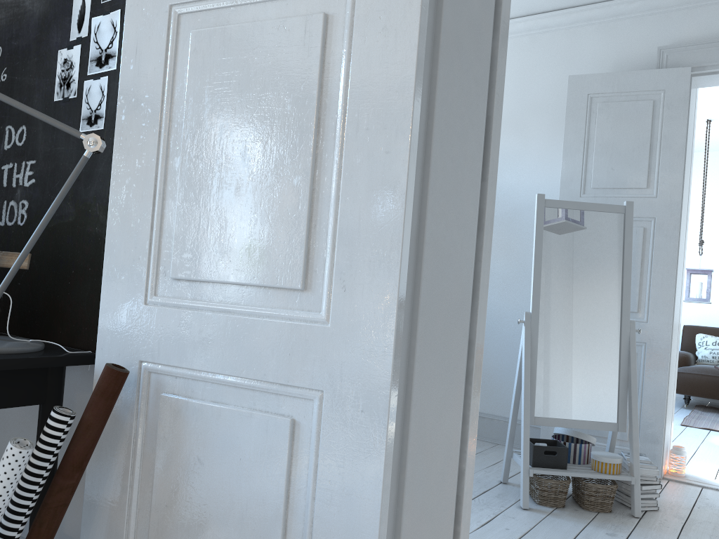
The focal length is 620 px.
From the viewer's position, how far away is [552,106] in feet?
13.3

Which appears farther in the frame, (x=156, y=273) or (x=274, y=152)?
(x=156, y=273)

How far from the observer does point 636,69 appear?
3765 mm

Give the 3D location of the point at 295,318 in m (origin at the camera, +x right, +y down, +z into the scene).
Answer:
(-0.11, 0.07, 1.10)

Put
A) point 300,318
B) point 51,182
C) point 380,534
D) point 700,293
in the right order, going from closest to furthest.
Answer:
1. point 380,534
2. point 300,318
3. point 51,182
4. point 700,293

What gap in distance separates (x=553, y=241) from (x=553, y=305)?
1.06 ft

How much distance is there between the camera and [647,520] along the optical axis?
283cm

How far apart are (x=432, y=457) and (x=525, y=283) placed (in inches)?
122

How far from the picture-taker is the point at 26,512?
1.14 meters

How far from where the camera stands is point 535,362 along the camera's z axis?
302 centimetres

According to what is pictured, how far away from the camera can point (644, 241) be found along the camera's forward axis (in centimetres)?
358

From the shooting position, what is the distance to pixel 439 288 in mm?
1136

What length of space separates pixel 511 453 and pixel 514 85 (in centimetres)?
244

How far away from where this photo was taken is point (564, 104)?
4002mm

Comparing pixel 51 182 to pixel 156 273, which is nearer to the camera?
pixel 156 273

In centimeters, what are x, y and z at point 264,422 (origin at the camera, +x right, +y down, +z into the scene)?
(-17, 25, 111)

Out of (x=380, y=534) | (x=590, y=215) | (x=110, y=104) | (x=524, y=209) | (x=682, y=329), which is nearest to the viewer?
(x=380, y=534)

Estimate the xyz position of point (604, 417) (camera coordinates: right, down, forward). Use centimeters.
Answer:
(119, 66, 302)

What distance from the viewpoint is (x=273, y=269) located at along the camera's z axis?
112 centimetres

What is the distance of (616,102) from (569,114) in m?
0.27

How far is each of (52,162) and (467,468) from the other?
1.31 m

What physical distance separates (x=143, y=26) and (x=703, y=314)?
23.6 ft

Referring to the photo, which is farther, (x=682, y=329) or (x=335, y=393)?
(x=682, y=329)
